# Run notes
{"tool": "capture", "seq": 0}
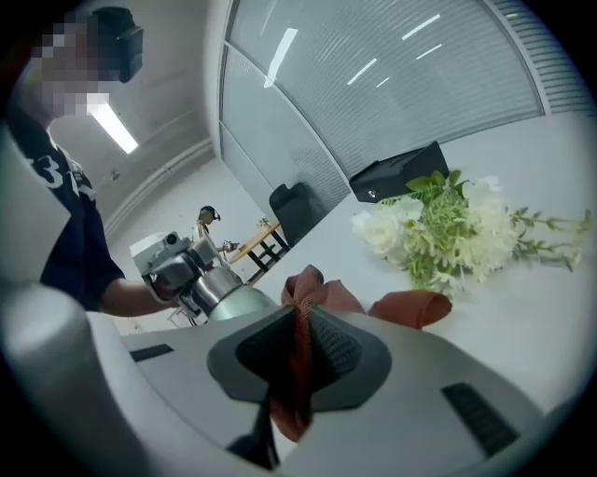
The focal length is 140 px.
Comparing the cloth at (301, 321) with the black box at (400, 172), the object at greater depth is the black box.
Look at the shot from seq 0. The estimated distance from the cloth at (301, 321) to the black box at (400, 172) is 27.3 cm.
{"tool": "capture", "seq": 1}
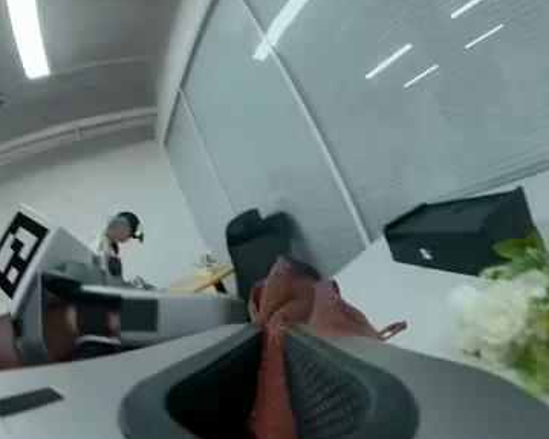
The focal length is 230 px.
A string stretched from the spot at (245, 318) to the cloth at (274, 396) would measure 5.3 cm.
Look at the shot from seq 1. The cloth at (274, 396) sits 9.8 cm from the camera.
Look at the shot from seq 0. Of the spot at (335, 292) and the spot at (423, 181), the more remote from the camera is the spot at (423, 181).
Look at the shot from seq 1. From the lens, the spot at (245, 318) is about 14.2 cm away.
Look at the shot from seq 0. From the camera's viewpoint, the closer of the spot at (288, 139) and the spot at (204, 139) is the spot at (288, 139).
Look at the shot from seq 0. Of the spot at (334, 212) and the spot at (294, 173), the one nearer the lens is the spot at (334, 212).
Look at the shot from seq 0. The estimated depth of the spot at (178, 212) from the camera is 221.9 cm.
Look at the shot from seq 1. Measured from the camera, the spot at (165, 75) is 203.3 cm away.
